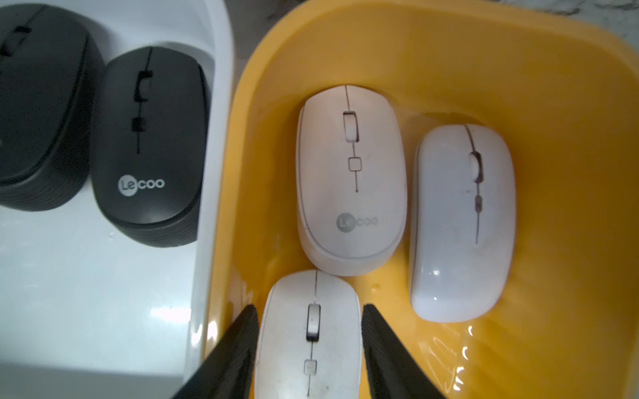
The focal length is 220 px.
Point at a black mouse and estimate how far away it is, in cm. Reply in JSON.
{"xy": [149, 123], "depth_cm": 10.7}
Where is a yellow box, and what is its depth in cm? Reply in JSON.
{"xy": [529, 72], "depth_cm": 9.5}
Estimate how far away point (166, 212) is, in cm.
10.5
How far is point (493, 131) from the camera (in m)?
0.126
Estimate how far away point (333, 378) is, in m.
0.103
